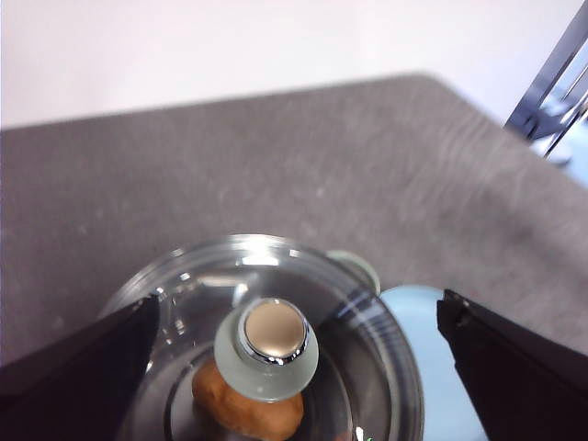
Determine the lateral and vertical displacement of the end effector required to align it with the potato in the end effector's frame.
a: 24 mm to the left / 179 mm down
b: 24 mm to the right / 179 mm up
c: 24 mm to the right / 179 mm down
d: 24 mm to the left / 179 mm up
a: 24 mm to the left / 179 mm down
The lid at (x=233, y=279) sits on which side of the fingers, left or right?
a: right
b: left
b: left
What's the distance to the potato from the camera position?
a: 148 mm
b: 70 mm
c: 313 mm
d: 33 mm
c: 313 mm
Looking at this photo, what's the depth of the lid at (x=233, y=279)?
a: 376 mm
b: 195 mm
a: 376 mm
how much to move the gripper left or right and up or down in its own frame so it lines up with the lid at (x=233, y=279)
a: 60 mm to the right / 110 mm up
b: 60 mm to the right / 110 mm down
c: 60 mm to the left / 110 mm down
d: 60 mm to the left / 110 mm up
c: 60 mm to the left / 110 mm down
